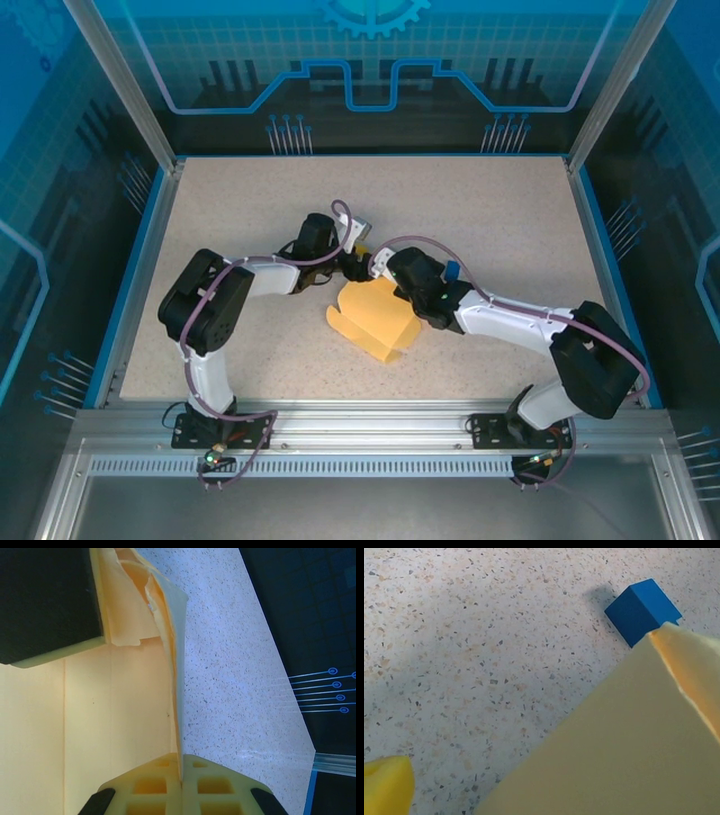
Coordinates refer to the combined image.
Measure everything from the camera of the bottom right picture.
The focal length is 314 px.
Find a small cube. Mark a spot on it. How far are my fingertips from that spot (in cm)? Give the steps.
Where the fingertips would meet: pixel (522, 773), depth ≈ 9.3 cm
Small cube: pixel (642, 611), depth ≈ 22.6 cm
Ahead = object depth − fingertip depth = 22.6 − 9.3 = 13.3 cm
Right of the fingertips ≈ 8.9 cm
Down from the fingertips ≈ -6.8 cm
Straight-line distance = √(ahead² + right² + down²) = √(13.3² + 8.9² + (-6.8)²) = 17.4 cm
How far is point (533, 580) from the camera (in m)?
0.237
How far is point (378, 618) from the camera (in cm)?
17.3
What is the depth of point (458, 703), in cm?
16.8
